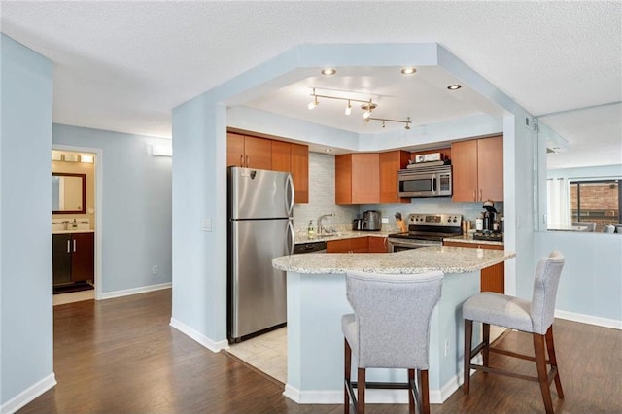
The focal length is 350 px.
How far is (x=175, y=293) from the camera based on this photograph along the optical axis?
3.76m

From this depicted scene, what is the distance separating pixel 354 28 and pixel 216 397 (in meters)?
2.52

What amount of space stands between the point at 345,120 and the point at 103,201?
3.49m

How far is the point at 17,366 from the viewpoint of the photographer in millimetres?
2240

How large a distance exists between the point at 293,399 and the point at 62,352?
2.21 metres

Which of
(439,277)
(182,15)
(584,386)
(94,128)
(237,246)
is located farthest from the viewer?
(94,128)

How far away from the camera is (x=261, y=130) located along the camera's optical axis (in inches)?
153

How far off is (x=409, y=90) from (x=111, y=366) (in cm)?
346

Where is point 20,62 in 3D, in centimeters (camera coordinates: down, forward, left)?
(-95, 230, 191)

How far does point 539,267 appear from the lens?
2.09 meters

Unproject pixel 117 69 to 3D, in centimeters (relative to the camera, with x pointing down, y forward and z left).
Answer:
(-107, 274, 152)

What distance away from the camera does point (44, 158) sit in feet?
8.16

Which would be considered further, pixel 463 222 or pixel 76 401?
pixel 463 222

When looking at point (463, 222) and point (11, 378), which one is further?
point (463, 222)

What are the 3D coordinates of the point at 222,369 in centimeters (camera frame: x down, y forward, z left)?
(128, 275, 70)

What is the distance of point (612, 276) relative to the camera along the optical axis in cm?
373

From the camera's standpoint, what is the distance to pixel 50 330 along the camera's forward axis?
2537 mm

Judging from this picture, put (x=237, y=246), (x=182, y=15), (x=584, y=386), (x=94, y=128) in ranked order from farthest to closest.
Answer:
(x=94, y=128) > (x=237, y=246) > (x=584, y=386) > (x=182, y=15)

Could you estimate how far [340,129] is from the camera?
4.89 metres

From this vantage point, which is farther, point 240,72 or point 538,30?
point 240,72

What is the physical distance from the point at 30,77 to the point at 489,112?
12.5 ft

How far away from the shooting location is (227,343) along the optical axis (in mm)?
3223

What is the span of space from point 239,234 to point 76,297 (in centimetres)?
325
